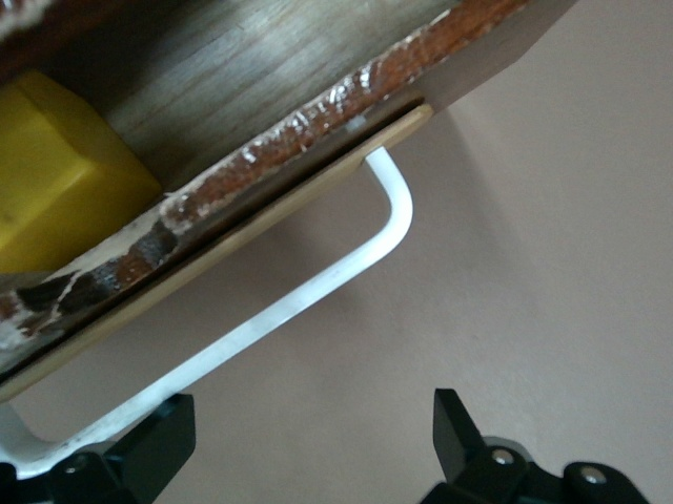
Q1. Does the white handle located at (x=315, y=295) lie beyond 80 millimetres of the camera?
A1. Yes

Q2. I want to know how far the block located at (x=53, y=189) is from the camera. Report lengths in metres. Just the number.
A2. 0.137

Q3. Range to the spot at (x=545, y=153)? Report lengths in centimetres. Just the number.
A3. 28.5

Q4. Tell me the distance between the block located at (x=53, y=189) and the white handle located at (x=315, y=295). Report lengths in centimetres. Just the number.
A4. 9.6

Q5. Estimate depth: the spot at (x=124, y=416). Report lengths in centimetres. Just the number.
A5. 13.5

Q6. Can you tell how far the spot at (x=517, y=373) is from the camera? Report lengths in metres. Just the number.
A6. 0.284

